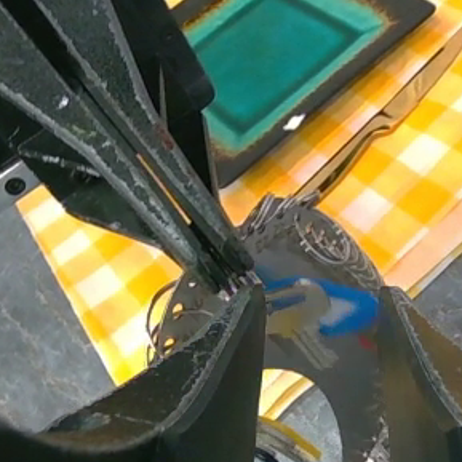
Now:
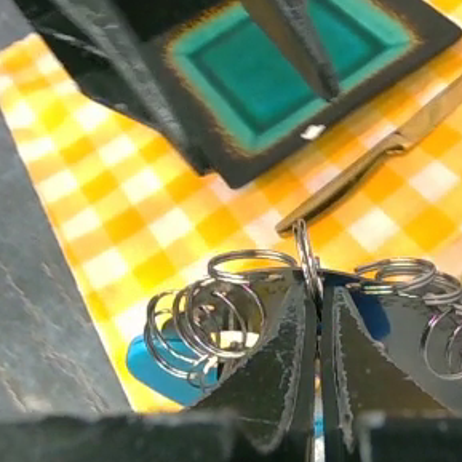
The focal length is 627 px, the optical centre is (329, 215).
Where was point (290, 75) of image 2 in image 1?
[266, 74]
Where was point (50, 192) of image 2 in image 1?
[39, 221]
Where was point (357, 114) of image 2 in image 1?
[338, 100]
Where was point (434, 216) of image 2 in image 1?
[427, 188]
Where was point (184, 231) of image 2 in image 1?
hidden
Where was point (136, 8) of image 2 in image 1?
moved
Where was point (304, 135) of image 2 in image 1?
[286, 126]
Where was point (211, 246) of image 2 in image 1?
hidden
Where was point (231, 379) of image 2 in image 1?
on the gripper
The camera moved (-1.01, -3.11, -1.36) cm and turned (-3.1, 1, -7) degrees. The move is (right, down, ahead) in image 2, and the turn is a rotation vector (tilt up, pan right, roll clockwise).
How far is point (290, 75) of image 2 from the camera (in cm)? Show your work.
Match in image 1: (266, 74)
Lens distortion: small
Corrected for the turn = (266, 74) rotated by (3.1, -1, 7) degrees = (274, 30)
Parallax in y = 30 − 75 = -45 px
Pixels from centre = 30 − 215 = -185 px
Depth = (focal length × move down − pixels from centre × move ahead) ÷ parallax = (627 × (-3.11) − (-185) × (-1.36)) ÷ (-45) = (-1949.97 − 251.6) ÷ (-45) = -2201.57 ÷ (-45) = 48.9 cm
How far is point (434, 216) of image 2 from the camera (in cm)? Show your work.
Match in image 1: (427, 188)
Lens distortion: small
Corrected for the turn = (427, 188) rotated by (3.1, -1, 7) degrees = (421, 166)
Parallax in y = 166 − 216 = -50 px
Pixels from centre = 166 − 215 = -49 px
Depth = (focal length × move down − pixels from centre × move ahead) ÷ parallax = (627 × (-3.11) − (-49) × (-1.36)) ÷ (-50) = (-1949.97 − 66.64) ÷ (-50) = -2016.61 ÷ (-50) = 40.3 cm
